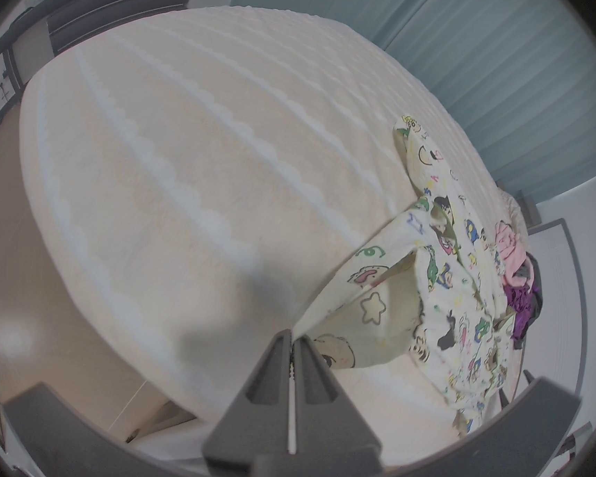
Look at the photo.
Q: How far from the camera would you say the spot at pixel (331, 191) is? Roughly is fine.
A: 16 cm
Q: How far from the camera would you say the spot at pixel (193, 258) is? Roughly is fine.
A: 10 cm
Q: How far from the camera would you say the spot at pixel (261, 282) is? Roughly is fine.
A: 11 cm
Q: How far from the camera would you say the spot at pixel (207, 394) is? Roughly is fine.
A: 8 cm
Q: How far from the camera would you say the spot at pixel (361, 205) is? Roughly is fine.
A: 17 cm
